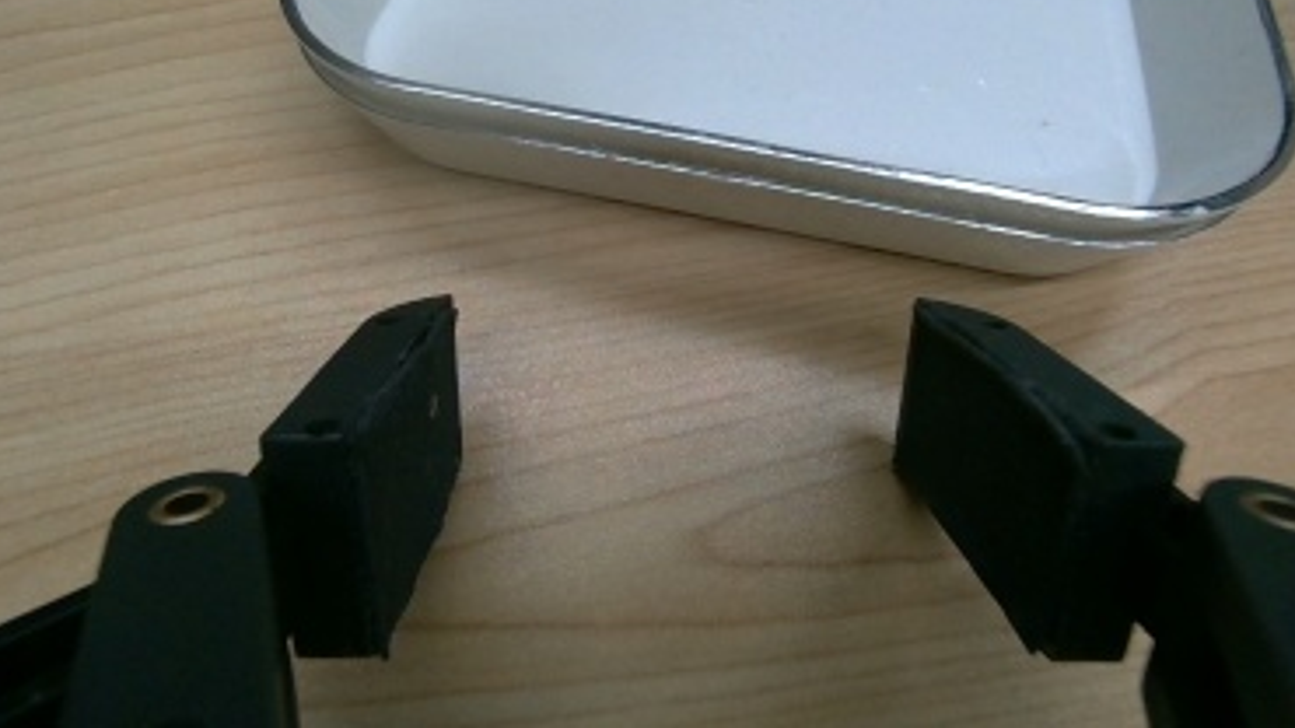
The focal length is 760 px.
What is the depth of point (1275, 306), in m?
0.12
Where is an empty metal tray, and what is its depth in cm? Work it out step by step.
Position in the image: (775, 166)
Opposite edges: (327, 82), (1293, 82)
Size in the image = 1293 - 327 = 966 px
Actual size ≈ 13.9 cm
Distance = focal length × actual size / size in the image = 760 × 13.9 / 966 = 10.9 cm
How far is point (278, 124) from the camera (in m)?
0.14
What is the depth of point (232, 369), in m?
0.11
